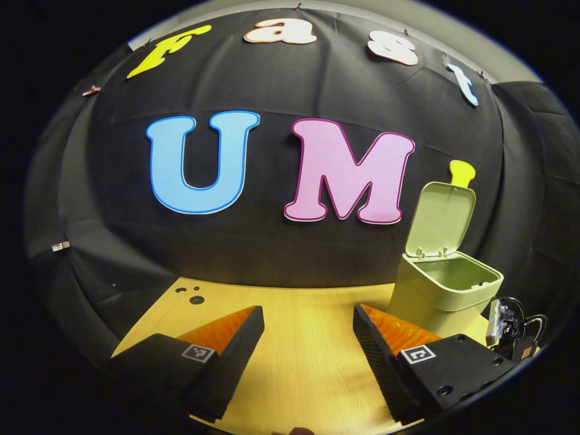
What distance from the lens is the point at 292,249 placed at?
1.886ft

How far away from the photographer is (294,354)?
1.176ft

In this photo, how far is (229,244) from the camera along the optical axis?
56.4 cm

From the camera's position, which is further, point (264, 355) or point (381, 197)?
point (381, 197)

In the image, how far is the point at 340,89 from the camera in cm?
41.5

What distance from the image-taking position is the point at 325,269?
606 mm

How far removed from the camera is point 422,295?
10.56 inches

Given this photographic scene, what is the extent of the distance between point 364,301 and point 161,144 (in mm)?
850

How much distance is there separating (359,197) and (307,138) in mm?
230

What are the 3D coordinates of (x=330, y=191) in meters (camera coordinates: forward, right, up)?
(0.499, 0.106, 0.079)

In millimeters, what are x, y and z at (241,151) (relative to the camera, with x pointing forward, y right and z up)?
(454, -126, 190)

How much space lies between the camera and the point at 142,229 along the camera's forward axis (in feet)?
1.71

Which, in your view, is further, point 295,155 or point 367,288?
point 367,288

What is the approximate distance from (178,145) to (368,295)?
0.82 meters

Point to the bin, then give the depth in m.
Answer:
(443,290), 0.216 m

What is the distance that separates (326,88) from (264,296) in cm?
75.7

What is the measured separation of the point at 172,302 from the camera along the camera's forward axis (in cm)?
50.8
